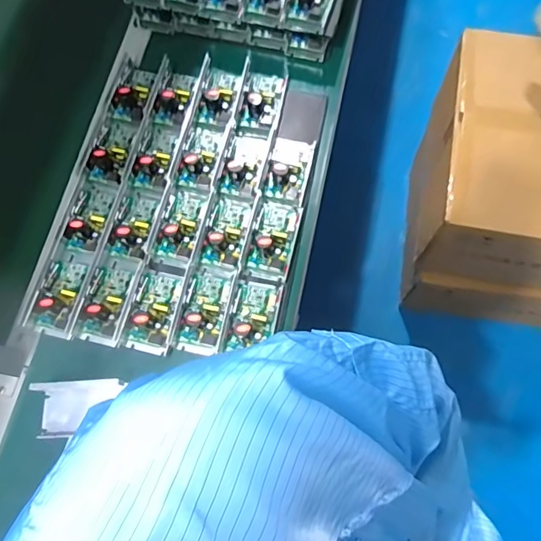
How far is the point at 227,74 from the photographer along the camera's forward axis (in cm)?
89.0

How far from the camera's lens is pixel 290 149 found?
82.4cm

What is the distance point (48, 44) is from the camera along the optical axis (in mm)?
988

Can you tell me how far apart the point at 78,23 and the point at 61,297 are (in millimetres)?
635

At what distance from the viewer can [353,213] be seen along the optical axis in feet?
5.20

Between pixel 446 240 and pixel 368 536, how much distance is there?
89.2 cm

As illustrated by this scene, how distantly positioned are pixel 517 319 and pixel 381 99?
35.86 inches

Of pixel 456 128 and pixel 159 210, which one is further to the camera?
pixel 456 128

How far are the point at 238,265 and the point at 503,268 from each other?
69.6 centimetres

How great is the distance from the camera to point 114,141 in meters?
0.84

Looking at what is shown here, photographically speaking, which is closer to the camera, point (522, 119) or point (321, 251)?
point (522, 119)

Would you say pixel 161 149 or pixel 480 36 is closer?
pixel 161 149

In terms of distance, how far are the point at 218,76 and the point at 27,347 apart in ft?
1.89

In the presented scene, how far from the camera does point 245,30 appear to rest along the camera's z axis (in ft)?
2.96

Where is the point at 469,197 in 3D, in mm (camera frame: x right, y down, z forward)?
(402, -146, 951)

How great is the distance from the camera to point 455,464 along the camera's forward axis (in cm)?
41.9

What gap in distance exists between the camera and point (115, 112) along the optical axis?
0.85 meters

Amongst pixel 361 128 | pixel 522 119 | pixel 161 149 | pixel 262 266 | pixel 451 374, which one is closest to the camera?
pixel 262 266

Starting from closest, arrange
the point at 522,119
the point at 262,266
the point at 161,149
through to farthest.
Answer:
the point at 262,266, the point at 161,149, the point at 522,119

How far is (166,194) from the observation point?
30.43 inches

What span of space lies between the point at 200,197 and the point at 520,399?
1.17 metres

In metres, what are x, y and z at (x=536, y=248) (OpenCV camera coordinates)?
(0.574, -0.048, 1.015)

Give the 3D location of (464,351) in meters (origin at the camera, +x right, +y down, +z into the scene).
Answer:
(0.597, 0.250, 1.446)
